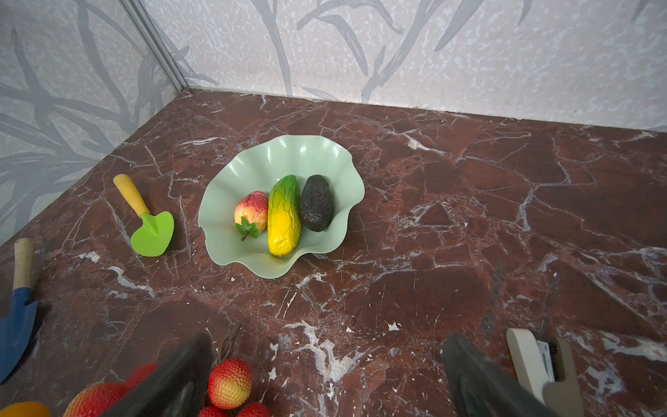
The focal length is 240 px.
Right now, the dark avocado is 0.225 metres from the gripper tips.
The forward distance from the fingertips along the approach axis to the fruit bowl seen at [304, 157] is 0.322 metres.
From the fingertips, the distance to the green-yellow oblong fruit comes to 0.231 metres.
Taken left-right from the claw, the green toy shovel is located 0.285 metres left.
Relative to the gripper, the fruit bowl is on the left.
